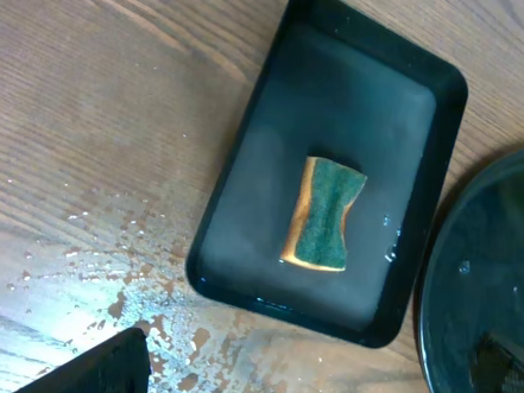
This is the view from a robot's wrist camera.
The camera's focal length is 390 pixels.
Q: I need to line up with the tray @ [359, 99]. How far sideways (cm)?
A: Right by 4.6cm.
Q: gap between jaw tips and the sponge @ [314, 251] (cm)?
A: 22.3cm.
Q: how far ahead of the gripper tips is the tray @ [359, 99] along its axis
(in cm)
A: 31.2cm.
Q: What's the image-vertical offset of the tray @ [359, 99] from the gripper's line in the wrist camera (cm)?
A: Up by 0.8cm.
